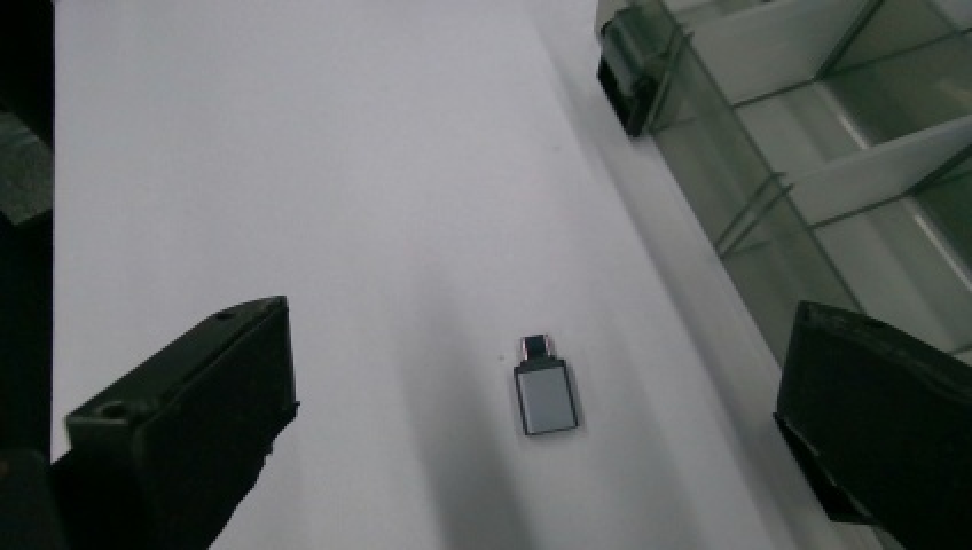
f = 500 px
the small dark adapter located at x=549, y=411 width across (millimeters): 14
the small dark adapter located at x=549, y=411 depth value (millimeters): 132
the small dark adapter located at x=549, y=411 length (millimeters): 25
